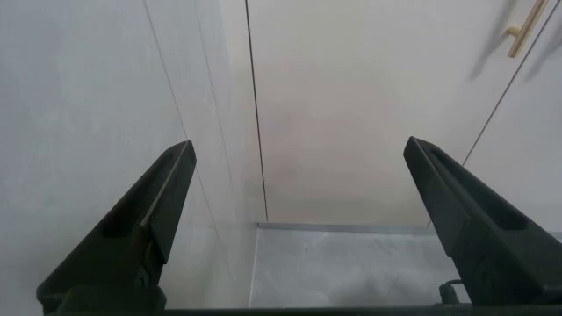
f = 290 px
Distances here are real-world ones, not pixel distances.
- dist the spot at pixel column 198, row 190 to the spot at pixel column 312, row 20: 10.0 inches
- the spot at pixel column 198, row 190 distance from lens: 12.6 inches
- distance camera to the spot at pixel column 163, row 53: 8.7 inches
- lens-to-spot at pixel column 205, row 173 distance: 13.2 inches
